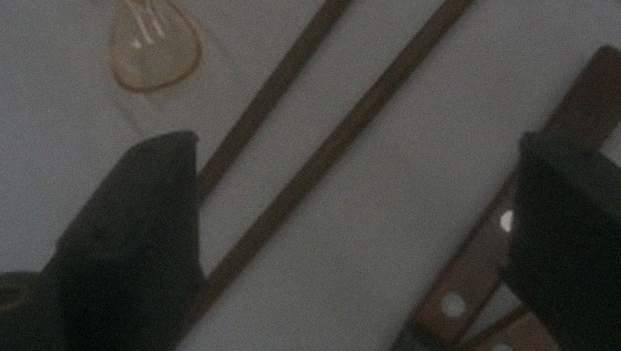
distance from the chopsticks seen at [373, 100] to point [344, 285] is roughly 5 cm
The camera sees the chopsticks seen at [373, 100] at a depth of 18 cm.
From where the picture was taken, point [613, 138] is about 18 cm away.
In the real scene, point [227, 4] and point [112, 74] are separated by 4 cm, point to point.
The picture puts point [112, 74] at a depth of 19 cm.
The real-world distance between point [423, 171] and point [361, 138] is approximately 2 cm.
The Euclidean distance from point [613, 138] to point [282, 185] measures 10 cm.
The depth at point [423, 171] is 18 cm.
